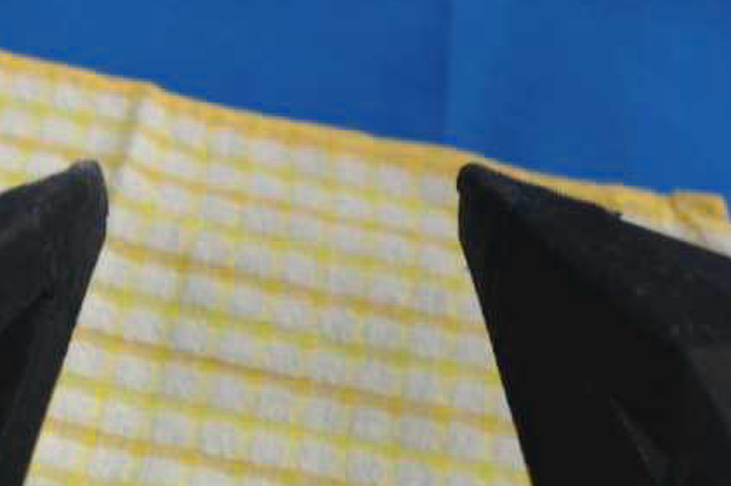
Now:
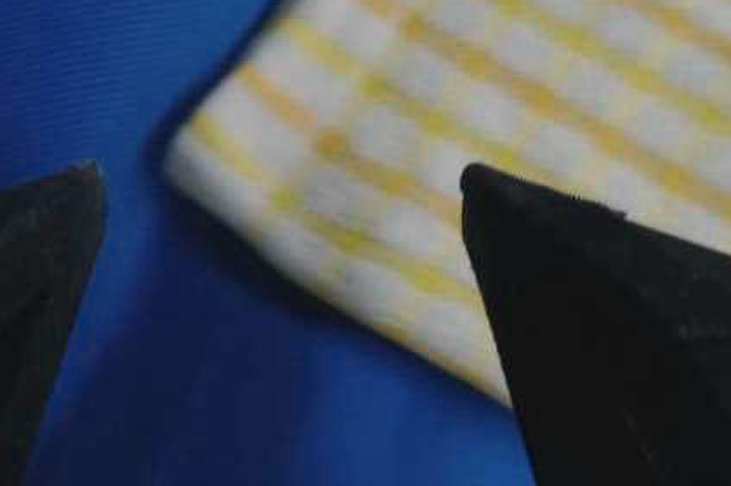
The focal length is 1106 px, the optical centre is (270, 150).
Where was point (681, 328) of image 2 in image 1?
on the gripper
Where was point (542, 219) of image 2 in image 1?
on the gripper
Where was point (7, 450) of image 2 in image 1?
on the gripper
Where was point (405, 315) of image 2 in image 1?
out of view
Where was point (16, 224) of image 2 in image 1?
on the gripper
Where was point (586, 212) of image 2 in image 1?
on the gripper
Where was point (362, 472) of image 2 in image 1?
out of view
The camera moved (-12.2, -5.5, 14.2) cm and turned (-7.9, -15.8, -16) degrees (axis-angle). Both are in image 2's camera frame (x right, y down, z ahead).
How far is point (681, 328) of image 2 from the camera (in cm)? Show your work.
Same point in image 1: it moves with the camera, so can't triangulate
Depth ~ 9.6 cm
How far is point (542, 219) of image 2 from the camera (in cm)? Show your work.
Same point in image 1: it moves with the camera, so can't triangulate
Depth ~ 13.0 cm
